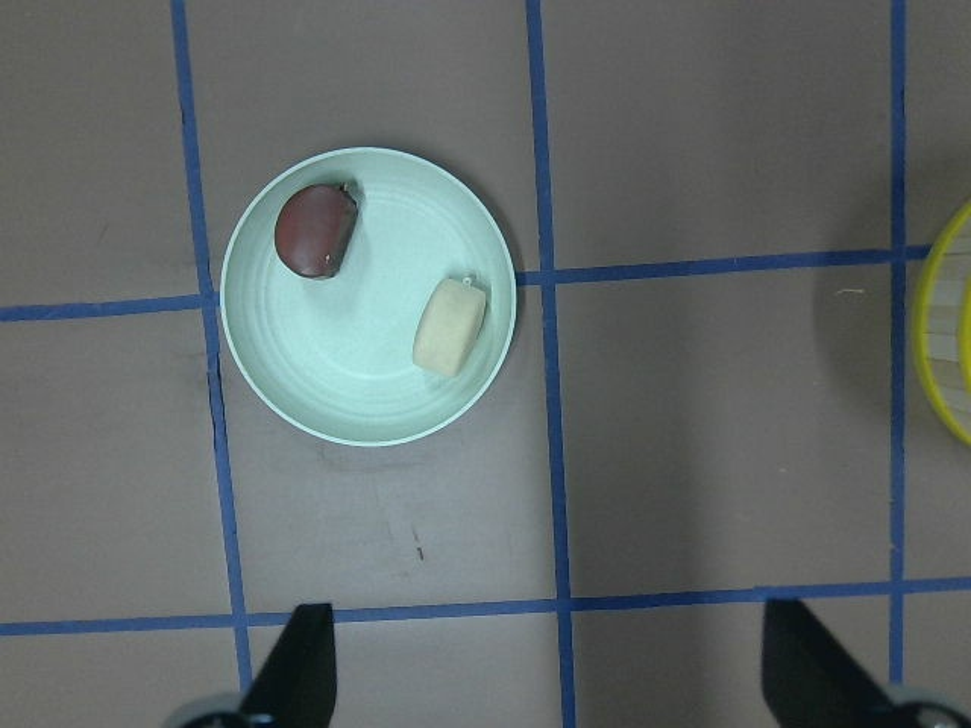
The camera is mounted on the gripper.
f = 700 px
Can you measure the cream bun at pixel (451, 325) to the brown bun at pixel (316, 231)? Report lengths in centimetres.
The distance from the cream bun at pixel (451, 325) to the brown bun at pixel (316, 231) is 10.6 centimeters.
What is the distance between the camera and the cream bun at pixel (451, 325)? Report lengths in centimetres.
The depth at the cream bun at pixel (451, 325) is 45.6 centimeters.
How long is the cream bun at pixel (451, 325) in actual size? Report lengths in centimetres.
In real life, the cream bun at pixel (451, 325) is about 7.2 centimeters long.
